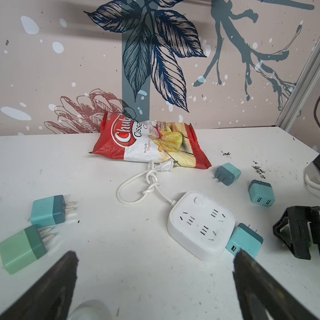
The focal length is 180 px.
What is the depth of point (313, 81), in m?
0.638
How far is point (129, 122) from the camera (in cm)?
46.4
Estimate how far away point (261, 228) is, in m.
0.338
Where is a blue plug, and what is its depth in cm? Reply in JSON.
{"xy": [49, 212], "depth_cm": 28.6}
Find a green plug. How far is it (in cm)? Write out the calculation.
Position in the image: (21, 249)
Edge pixels: (18, 232), (34, 261)
Size in pixels = √((34 - 18)² + (261 - 232)²) = 33 px
Real size ≈ 4.3 cm
Depth = focal length · real size / size in pixels = 180 · 4.3 / 33 = 23.5 cm
